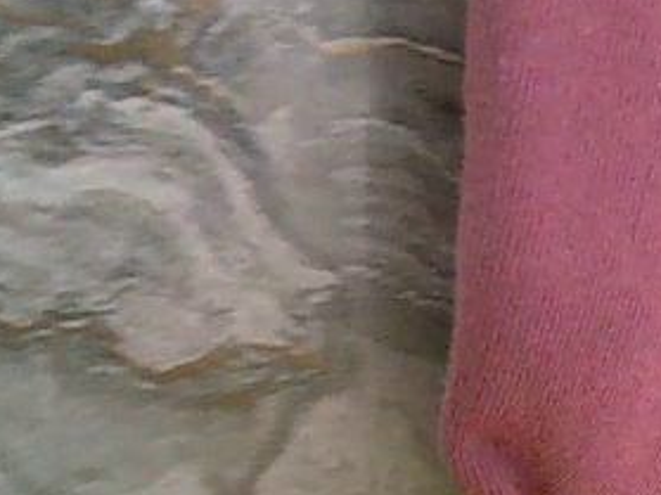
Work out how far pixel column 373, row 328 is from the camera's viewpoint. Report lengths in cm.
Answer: 9 centimeters or so.
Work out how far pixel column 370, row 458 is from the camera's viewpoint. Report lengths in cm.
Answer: 9 centimeters or so.
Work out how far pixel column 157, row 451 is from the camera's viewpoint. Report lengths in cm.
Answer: 8 centimeters or so.
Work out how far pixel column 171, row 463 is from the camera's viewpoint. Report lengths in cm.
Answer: 8 centimeters or so.
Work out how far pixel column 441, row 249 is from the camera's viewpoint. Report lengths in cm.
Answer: 9 centimeters or so.
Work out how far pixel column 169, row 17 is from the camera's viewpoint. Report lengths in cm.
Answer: 8 centimeters or so.
